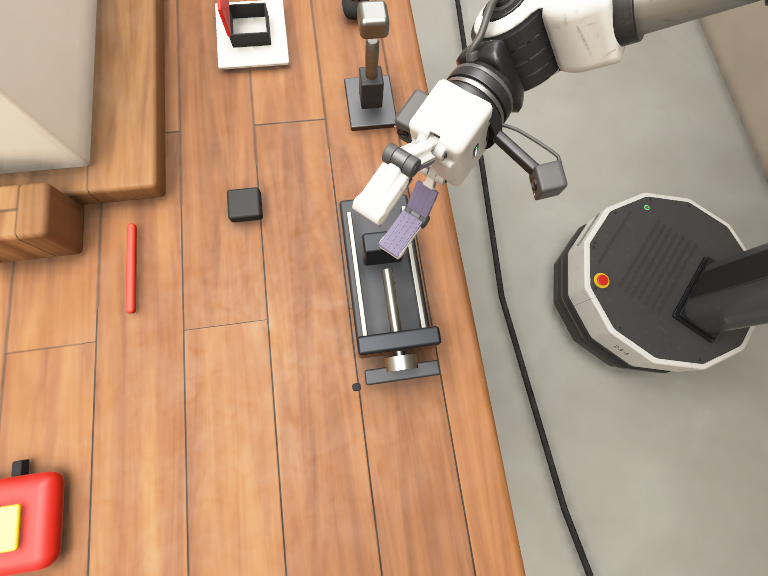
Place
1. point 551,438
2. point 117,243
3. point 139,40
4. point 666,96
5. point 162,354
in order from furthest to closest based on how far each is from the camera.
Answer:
point 666,96 > point 551,438 > point 139,40 > point 117,243 > point 162,354

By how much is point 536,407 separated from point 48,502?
4.074ft

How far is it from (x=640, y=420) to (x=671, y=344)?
0.34m

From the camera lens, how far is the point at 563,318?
137.5cm

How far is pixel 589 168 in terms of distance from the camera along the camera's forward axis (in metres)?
1.59

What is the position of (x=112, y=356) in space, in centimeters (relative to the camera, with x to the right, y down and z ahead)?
(-38.2, 9.6, 56.0)

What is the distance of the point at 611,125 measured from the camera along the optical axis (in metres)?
1.65

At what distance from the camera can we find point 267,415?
1.809 ft

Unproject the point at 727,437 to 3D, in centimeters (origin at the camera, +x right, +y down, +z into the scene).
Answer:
(116.7, 50.8, 135.0)

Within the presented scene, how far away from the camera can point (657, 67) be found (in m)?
1.74

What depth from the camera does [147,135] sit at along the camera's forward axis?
0.61m

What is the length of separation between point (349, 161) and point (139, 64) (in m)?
0.37

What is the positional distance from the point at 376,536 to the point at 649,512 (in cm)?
121.2

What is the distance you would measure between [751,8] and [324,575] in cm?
240.7

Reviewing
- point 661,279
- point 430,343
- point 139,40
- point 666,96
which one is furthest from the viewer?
point 666,96

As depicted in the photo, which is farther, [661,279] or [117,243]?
[661,279]

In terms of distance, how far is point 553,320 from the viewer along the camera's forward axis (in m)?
1.42

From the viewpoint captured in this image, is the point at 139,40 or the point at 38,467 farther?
the point at 139,40

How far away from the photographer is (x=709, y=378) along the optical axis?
4.586 ft

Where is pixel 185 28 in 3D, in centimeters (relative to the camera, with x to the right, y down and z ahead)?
(-35.4, -46.2, 70.8)

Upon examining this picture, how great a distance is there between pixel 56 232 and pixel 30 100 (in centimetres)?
16.4

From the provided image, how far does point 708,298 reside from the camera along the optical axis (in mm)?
1095
